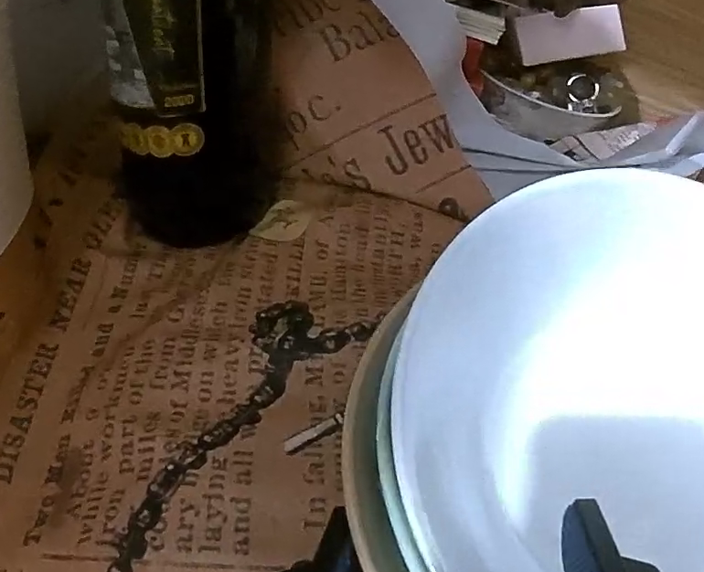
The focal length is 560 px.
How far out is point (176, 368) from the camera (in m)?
0.192

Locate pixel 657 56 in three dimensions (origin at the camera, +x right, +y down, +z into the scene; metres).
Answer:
(0.228, -0.193, 0.372)

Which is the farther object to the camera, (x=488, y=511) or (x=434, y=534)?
(x=488, y=511)

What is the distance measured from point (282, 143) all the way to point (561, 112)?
0.563 feet

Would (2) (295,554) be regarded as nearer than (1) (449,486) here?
No

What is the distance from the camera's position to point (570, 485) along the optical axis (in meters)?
0.136

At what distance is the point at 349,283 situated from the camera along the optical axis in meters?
0.234

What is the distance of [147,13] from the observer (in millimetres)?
174

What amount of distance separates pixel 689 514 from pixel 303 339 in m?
0.144

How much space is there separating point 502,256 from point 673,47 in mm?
360

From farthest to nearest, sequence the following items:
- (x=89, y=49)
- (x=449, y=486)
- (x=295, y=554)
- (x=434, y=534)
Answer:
1. (x=89, y=49)
2. (x=295, y=554)
3. (x=449, y=486)
4. (x=434, y=534)

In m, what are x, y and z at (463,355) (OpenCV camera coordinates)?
(0.027, 0.017, 0.132)

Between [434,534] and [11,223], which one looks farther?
[11,223]

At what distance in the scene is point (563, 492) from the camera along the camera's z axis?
13.5 cm

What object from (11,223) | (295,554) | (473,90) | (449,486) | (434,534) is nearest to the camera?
(434,534)

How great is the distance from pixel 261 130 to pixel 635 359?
0.176 metres

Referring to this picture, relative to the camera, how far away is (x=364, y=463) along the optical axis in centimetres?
10.3

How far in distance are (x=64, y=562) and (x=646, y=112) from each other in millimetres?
481

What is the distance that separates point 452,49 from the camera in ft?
0.892

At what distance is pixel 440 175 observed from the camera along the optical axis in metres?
0.263

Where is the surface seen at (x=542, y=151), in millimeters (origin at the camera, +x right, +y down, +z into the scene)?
(109, -83, 314)

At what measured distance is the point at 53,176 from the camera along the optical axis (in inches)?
8.81

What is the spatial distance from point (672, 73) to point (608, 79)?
0.308 feet
